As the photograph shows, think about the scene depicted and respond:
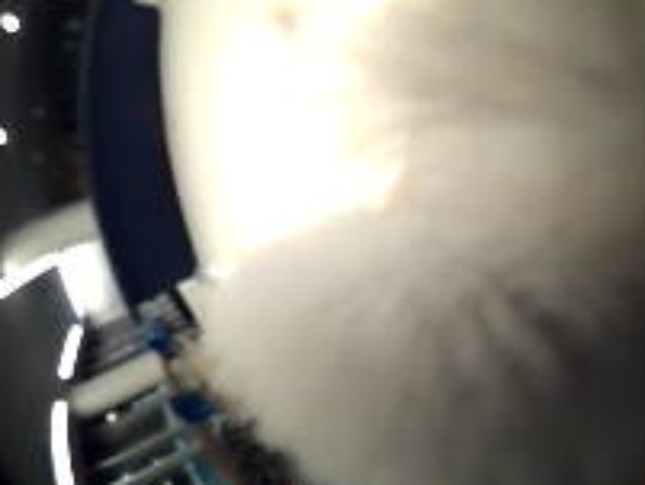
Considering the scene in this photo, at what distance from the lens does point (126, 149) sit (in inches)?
8.13

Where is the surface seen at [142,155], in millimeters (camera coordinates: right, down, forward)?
(-196, -83, 222)

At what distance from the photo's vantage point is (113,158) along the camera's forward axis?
0.198m

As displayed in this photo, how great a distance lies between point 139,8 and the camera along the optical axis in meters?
0.166

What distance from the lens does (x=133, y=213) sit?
224 mm

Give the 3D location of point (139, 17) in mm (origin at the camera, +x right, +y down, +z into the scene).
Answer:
(-228, -250, 171)

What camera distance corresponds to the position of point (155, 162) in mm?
234

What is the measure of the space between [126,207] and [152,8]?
25.2 cm

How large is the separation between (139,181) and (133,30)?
0.601 ft

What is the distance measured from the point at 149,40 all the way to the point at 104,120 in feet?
0.382

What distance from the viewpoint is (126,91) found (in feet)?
0.628

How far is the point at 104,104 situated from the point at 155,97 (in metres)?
0.061

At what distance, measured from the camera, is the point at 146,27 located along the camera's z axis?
0.181m

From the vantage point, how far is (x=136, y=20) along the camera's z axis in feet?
0.557

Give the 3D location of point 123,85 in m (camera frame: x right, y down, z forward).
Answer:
(-0.222, -0.155, 0.187)

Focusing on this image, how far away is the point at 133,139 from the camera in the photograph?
210 mm
